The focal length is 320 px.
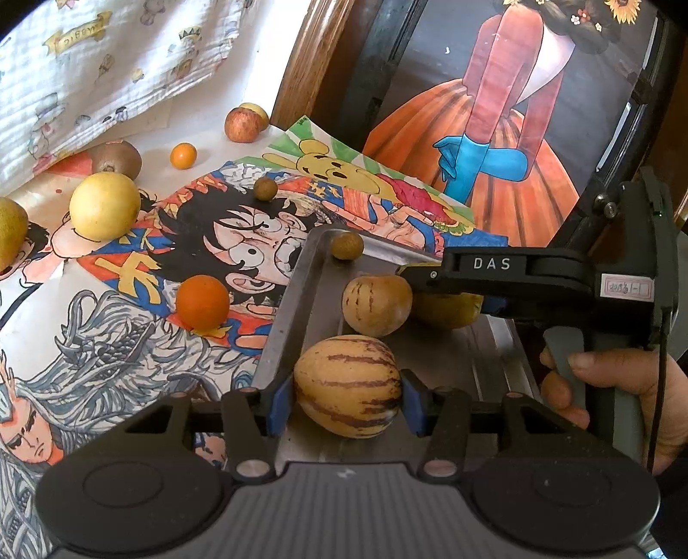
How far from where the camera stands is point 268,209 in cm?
31.0

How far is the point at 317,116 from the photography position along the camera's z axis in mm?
569

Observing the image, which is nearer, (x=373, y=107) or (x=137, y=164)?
(x=137, y=164)

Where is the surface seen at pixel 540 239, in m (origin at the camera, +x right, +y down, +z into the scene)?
(0.557, -0.169, 0.786)

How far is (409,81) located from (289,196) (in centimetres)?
53.3

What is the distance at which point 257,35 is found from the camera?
412 mm

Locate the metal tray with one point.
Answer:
(284,310)

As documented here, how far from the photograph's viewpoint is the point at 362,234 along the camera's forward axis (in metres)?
0.313

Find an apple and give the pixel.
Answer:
[242,125]

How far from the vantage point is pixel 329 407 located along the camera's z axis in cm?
12.5

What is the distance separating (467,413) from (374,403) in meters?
0.048

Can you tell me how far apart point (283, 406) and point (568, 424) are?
0.096 meters

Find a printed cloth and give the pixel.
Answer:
[108, 65]

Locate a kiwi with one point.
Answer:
(117,157)

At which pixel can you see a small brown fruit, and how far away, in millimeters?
(346, 245), 279 millimeters

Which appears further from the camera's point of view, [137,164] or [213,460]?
[137,164]

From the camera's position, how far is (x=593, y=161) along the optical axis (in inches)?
24.07

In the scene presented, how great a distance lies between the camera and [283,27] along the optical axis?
419 mm

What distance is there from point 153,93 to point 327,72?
0.337 meters

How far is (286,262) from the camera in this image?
0.843 feet

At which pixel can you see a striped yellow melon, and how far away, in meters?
(347,385), 0.124 meters

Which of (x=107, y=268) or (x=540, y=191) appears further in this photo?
(x=540, y=191)

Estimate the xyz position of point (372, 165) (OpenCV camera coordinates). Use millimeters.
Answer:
(48, -241, 545)
